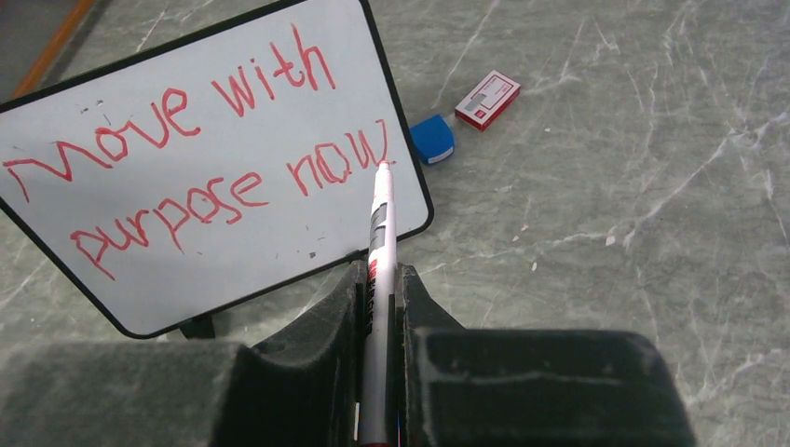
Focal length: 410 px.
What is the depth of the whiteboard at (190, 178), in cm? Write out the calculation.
Actual size ≈ 29.7 cm
Opposite edges: (30, 238), (398, 101)
Size in the image = √((398 − 30)² + (238 − 101)²) = 393 px
Distance = focal length × actual size / size in the image = 410 × 29.7 / 393 = 31.0 cm
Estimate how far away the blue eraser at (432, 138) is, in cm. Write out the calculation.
Actual size ≈ 4.6 cm
Opposite edges: (424, 121), (443, 160)
Size in the image = √((443 − 424)² + (160 − 121)²) = 43 px
Distance = focal length × actual size / size in the image = 410 × 4.6 / 43 = 43.9 cm
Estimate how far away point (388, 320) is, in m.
0.116
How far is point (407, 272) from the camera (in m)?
0.134
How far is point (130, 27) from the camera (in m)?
0.582
